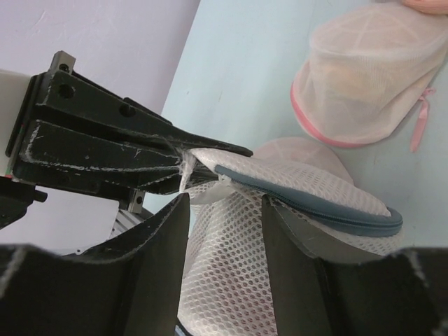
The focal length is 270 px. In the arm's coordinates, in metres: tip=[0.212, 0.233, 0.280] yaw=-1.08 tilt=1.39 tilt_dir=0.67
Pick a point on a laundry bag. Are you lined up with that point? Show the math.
Laundry bag: pixel (375, 59)
Where the gripper would land, going straight down: (250, 208)
Error right in the image ~ 0.062 m
Error up in the image ~ 0.188 m
Image right, in the arm's axes = (cos(yaw), sin(yaw)) = (cos(-1.08), sin(-1.08)) = (0.471, -0.882)
Image up, in the arm's axes = (-sin(yaw), cos(yaw)) = (0.882, 0.471)
Move = error right * image right + error up * image up = 0.062 * (0.471, -0.882) + 0.188 * (0.882, 0.471) = (0.195, 0.034) m
Target = tip + move = (0.212, 0.233) + (0.195, 0.034) = (0.407, 0.267) m
Length of the move = sqrt(0.195**2 + 0.034**2) = 0.198 m
Lined up (within 0.02 m)? 0.198 >= 0.02, so no
